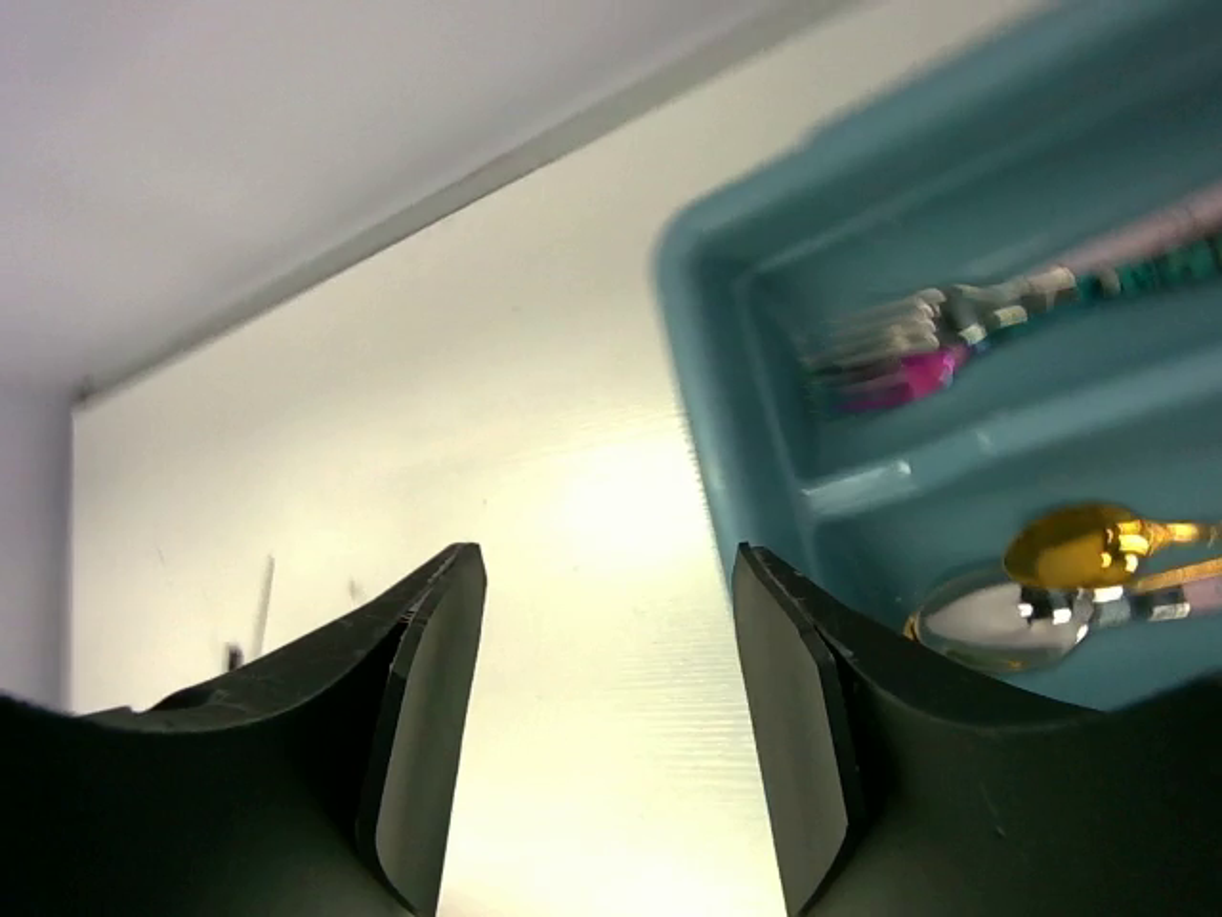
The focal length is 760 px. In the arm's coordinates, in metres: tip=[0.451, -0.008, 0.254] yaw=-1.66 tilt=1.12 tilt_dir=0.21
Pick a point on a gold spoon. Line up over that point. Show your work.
Gold spoon: at (1089, 545)
Where the gripper would land: (873, 576)
Gap right in the image: about 0.085 m
Gap up in the image: about 0.012 m
Image right, in the arm's axes = (cos(yaw), sin(yaw)) = (cos(-1.66), sin(-1.66)) = (-0.089, -0.996)
Image up, in the arm's axes = (-sin(yaw), cos(yaw)) = (0.996, -0.089)
Move = gap right * image right + gap up * image up = 0.085 * (-0.089, -0.996) + 0.012 * (0.996, -0.089) = (0.004, -0.086) m
New position = tip + move = (0.451, -0.008) + (0.004, -0.086) = (0.455, -0.094) m
Distance to move = sqrt(0.004^2 + (-0.086)^2) = 0.086 m
Lined up to begin with (within 0.02 m)? 0.086 >= 0.02, so no
